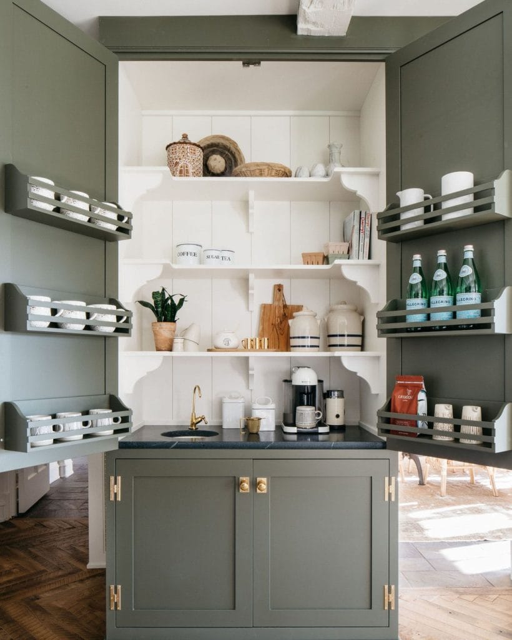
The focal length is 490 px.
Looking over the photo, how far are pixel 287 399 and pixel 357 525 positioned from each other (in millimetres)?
700

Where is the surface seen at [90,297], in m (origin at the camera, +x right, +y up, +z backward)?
(-0.67, 0.09, -1.98)

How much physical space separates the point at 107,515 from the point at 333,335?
136 centimetres

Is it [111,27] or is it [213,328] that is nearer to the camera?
[111,27]

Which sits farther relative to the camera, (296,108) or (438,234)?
(296,108)

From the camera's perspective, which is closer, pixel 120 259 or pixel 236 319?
pixel 120 259

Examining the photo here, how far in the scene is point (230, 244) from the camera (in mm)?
2746

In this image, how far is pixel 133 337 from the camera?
250 cm

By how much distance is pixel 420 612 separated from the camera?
2449mm

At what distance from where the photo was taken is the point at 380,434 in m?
1.97

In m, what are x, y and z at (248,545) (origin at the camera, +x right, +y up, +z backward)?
(-0.03, -0.97, -2.09)

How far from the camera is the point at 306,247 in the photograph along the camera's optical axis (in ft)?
9.05

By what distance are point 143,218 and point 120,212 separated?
0.79 metres

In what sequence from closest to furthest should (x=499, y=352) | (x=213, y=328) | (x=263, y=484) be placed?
(x=499, y=352), (x=263, y=484), (x=213, y=328)

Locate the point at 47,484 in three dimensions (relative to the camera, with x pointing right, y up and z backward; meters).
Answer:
(-1.94, -1.53, -4.53)

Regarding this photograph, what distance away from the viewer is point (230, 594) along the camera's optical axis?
209 centimetres

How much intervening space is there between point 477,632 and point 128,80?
3.16 metres

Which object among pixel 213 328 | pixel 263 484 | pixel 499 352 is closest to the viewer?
pixel 499 352

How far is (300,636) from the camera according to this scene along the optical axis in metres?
2.07

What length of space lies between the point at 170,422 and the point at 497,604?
6.44 feet

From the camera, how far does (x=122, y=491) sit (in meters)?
2.12

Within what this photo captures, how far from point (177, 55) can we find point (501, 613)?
10.3 feet

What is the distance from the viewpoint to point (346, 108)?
2.75 m
